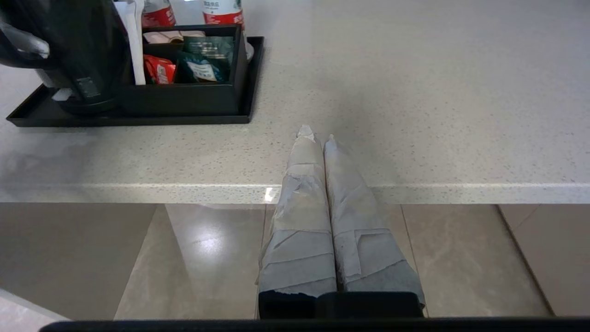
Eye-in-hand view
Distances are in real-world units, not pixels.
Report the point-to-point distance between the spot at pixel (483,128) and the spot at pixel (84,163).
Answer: The estimated distance from the spot at pixel (84,163) to the spot at pixel (483,128) is 50 cm.
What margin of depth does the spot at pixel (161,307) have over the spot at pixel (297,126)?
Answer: The spot at pixel (161,307) sits deeper in the scene than the spot at pixel (297,126), by 75 cm.
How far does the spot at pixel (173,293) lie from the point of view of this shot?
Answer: Along the camera's viewing axis, the spot at pixel (173,293) is 118 cm out.
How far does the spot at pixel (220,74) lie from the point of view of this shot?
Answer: Relative to the camera, the spot at pixel (220,74) sits at a depth of 41 cm.
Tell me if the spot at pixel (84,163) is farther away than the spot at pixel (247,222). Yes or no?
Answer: no
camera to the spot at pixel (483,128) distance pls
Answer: In camera coordinates, the spot at pixel (483,128) has a depth of 37 cm.
